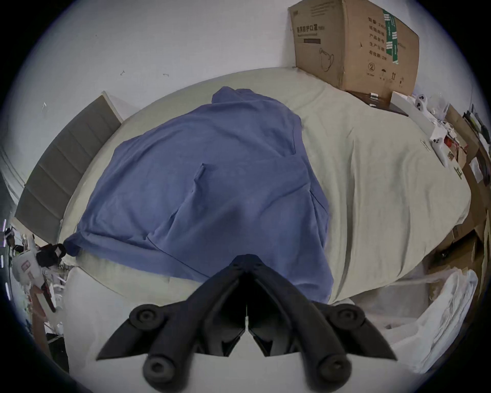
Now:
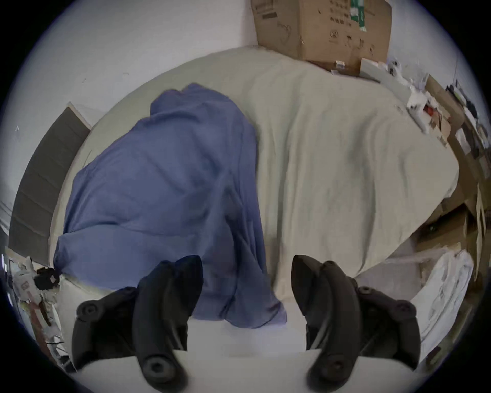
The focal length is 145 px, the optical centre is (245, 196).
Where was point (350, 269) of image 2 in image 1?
[392, 273]
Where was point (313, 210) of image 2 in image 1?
[370, 227]
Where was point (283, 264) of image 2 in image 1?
[351, 269]
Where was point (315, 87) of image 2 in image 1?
[359, 120]
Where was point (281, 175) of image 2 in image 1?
[347, 197]
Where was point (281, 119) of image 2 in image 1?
[340, 148]
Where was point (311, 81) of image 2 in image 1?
[355, 113]
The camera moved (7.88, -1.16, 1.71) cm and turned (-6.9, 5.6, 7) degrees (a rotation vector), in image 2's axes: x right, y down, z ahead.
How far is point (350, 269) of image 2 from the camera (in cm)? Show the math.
Match in image 1: (392, 273)
Lens distortion: too large to triangulate
Depth by eye ≈ 10.9 cm
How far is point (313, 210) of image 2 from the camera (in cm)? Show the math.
Match in image 1: (370, 227)
Lens distortion: too large to triangulate
Depth by eye ≈ 14.0 cm
